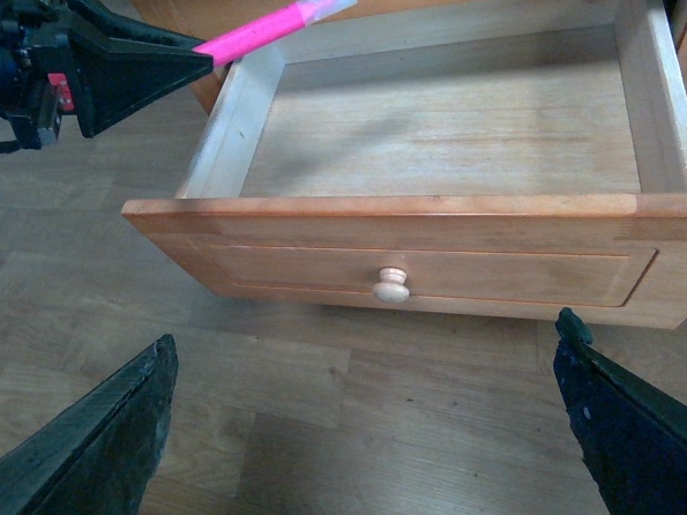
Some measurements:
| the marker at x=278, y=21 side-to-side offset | left 3.3 cm |
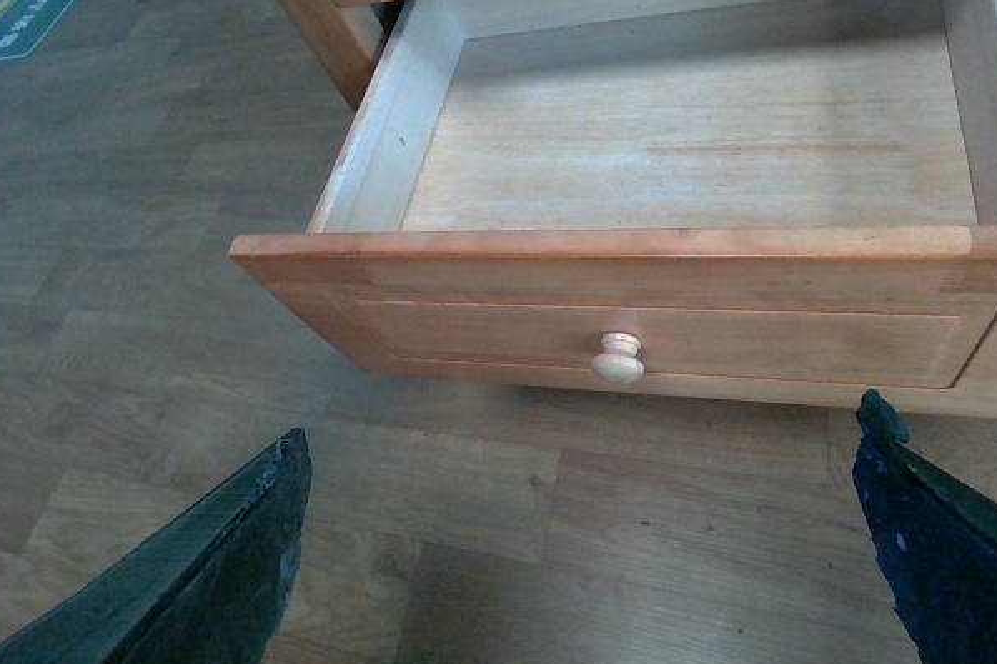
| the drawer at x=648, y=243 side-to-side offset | right 4.3 cm |
